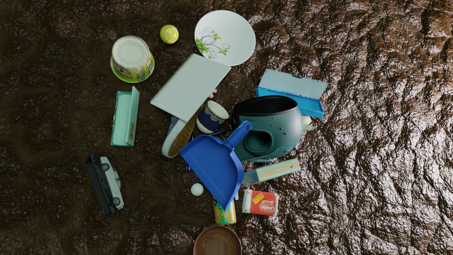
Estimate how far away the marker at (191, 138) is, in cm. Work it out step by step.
Edges: (192, 132), (188, 171)
Actual size across the view ≈ 13.2 cm
Size in pixels = √((192 - 188)² + (171 - 132)²) = 39 px
Focal length ≈ 320 px
Depth = focal length × actual size / size in pixels = 320 × 13.2 / 39 = 108.3 cm
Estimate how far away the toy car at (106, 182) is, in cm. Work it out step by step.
Edges: (91, 154), (112, 214)
Actual size across the view ≈ 19.5 cm
Size in pixels = √((112 - 91)² + (214 - 154)²) = 64 px
Depth = focal length × actual size / size in pixels = 320 × 19.5 / 64 = 97.5 cm
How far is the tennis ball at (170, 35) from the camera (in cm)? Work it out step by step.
Edges: (169, 24), (169, 44)
Actual size across the view ≈ 6.9 cm
Size in pixels = 44 - 24 = 20 px
Depth = focal length × actual size / size in pixels = 320 × 6.9 / 20 = 110.4 cm
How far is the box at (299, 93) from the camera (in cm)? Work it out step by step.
Edges: (256, 92), (323, 108)
Actual size across the view ≈ 24.4 cm
Size in pixels = √((323 - 256)² + (108 - 92)²) = 69 px
Depth = focal length × actual size / size in pixels = 320 × 24.4 / 69 = 113.2 cm
